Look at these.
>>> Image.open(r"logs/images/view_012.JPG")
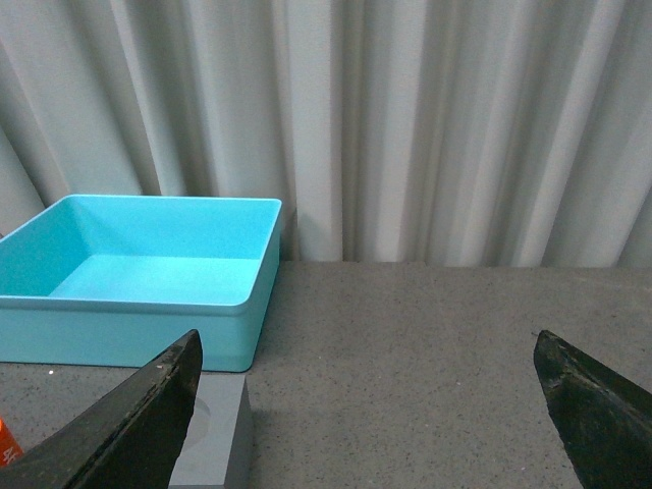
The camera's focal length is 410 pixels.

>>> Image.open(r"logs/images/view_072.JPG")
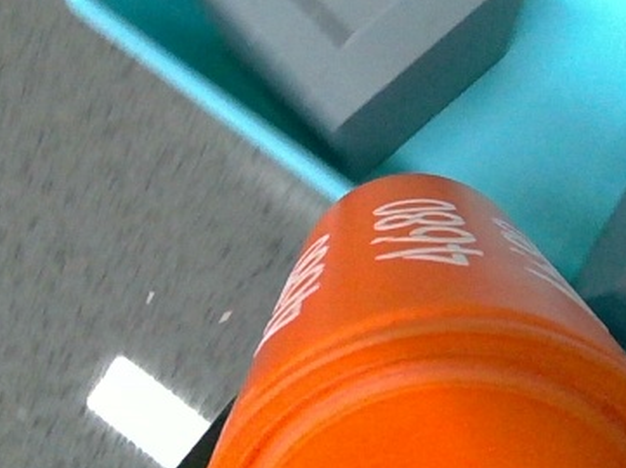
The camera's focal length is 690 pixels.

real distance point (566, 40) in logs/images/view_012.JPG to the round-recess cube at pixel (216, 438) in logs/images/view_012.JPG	58.7 cm
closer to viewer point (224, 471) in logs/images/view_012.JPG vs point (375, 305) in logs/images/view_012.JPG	point (224, 471) in logs/images/view_012.JPG
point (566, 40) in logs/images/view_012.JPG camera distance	50.1 cm
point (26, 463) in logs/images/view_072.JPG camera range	29.7 cm
